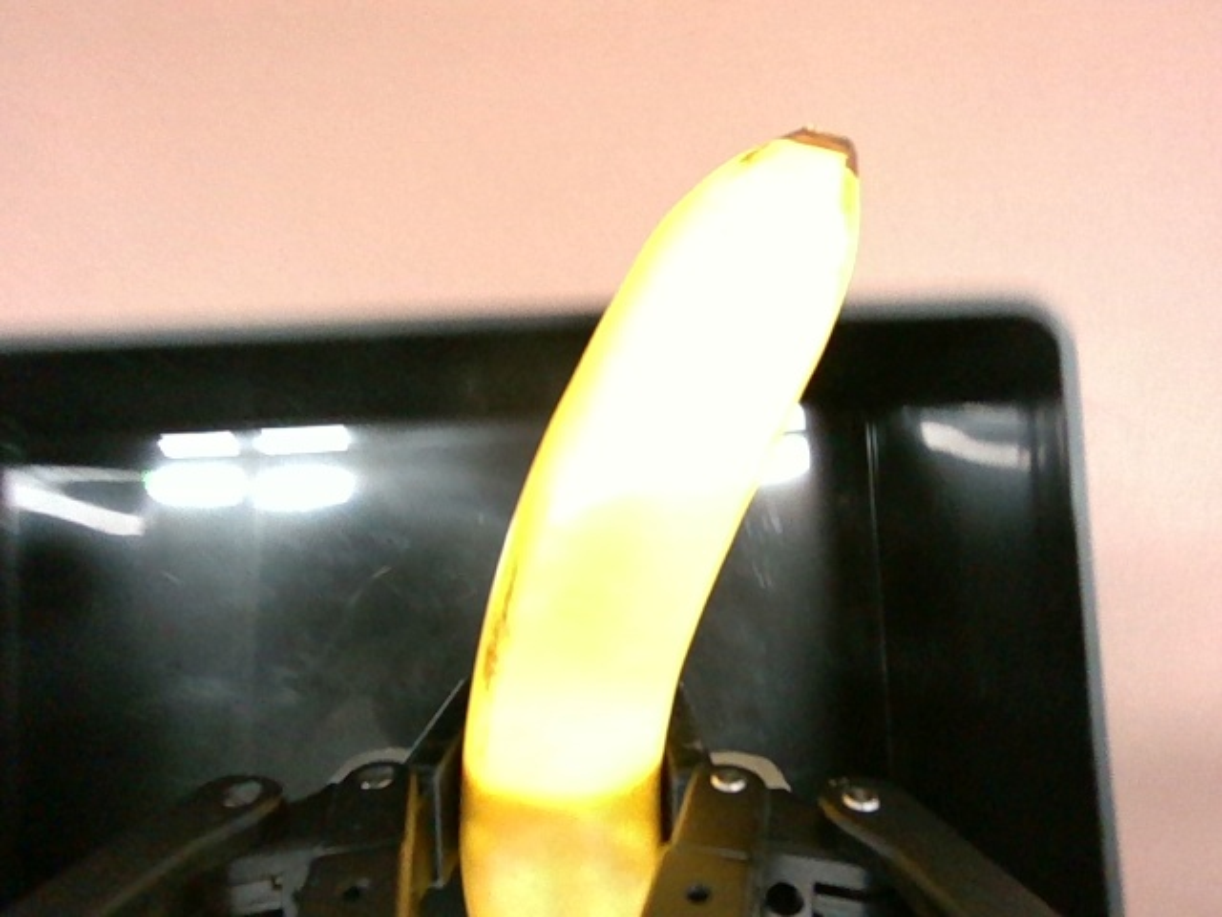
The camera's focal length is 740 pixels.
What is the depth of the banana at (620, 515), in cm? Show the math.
Physical span ≈ 3.4 cm
Endpoints: (526, 484), (725, 550)
Span in the image = sqrt((725 - 526)^2 + (550 - 484)^2) = 210 px
Distance from the camera = focal length * physical span / span in the image = 740 * 3.4 / 210 = 12.0 cm
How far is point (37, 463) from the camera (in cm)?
25.0
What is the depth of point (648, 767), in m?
0.125
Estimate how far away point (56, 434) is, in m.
0.249
